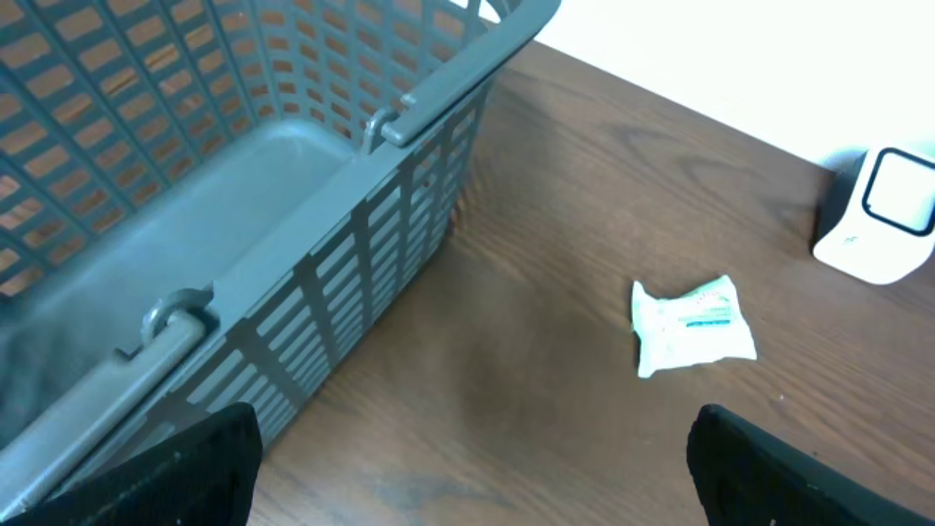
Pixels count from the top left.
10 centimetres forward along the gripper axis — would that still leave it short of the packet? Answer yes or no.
Yes

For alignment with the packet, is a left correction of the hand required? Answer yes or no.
No

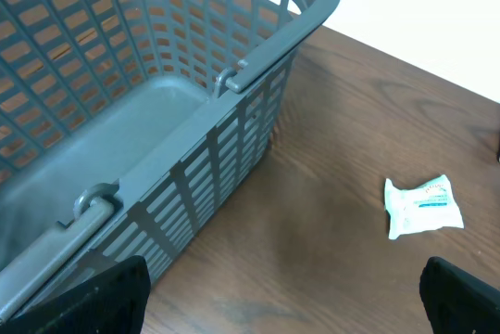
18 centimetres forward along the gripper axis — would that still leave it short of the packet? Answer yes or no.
Yes

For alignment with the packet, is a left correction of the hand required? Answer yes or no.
No

